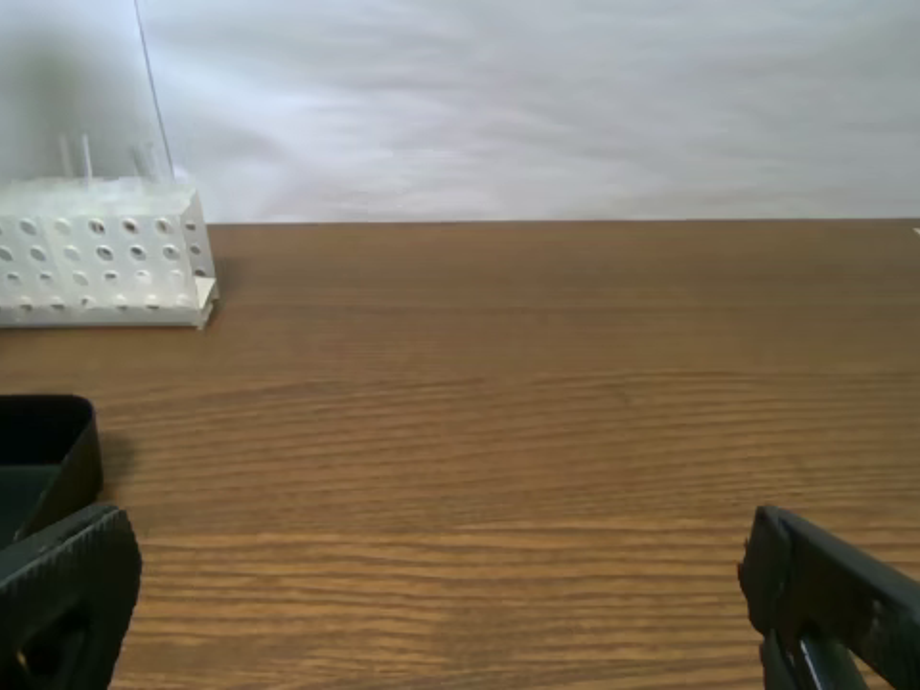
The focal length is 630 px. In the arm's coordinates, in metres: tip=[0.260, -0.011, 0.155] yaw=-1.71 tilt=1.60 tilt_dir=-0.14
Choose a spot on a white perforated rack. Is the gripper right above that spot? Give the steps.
White perforated rack: at (60, 250)
Spot straight below the gripper: below the picture
Error right in the picture ≈ -0.274 m
Error up in the picture ≈ 0.306 m
Picture right, in the arm's axes = (cos(yaw), sin(yaw)) = (cos(-1.71), sin(-1.71)) = (-0.139, -0.990)
Picture up, in the arm's axes = (-sin(yaw), cos(yaw)) = (0.990, -0.139)
Move = error right × picture right + error up × picture up = -0.274 × (-0.139, -0.990) + 0.306 × (0.990, -0.139) = (0.341, 0.229) m
Goal = tip + move = (0.260, -0.011) + (0.341, 0.229) = (0.601, 0.218) m
Distance to move = √(0.341² + 0.229²) = 0.411 m
Lined up (within 0.02 m)? 0.411 ≥ 0.02, so no
